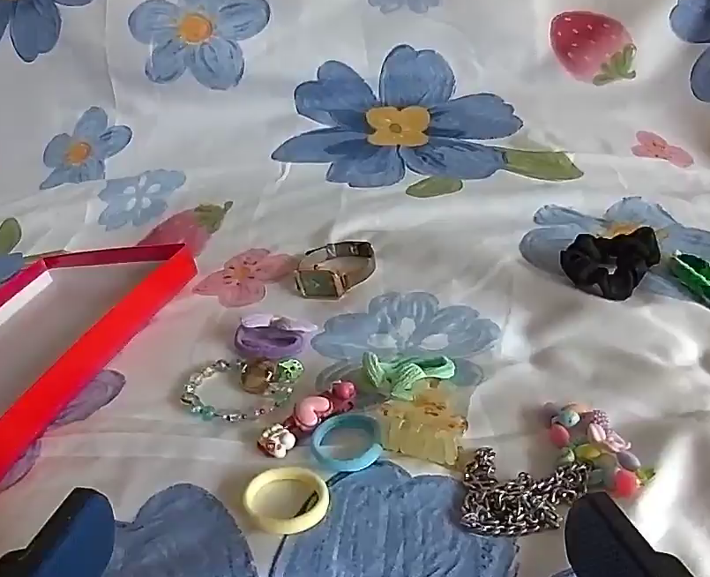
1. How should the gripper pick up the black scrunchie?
Pinch its gathered fabric gently.
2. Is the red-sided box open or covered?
Open at the top.
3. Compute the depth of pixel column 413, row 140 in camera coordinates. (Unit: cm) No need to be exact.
61 cm
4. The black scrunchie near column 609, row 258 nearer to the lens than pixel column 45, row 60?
yes
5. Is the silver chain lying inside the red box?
No, the silver chain is lying on the floral cloth.
